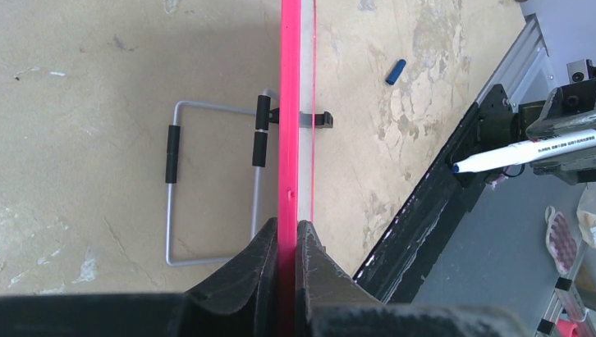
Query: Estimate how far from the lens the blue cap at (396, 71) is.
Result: 47.2 cm
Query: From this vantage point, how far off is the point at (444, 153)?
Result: 54.3 cm
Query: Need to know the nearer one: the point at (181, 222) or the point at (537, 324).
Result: The point at (181, 222)
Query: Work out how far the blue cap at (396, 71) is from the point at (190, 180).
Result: 30.6 cm
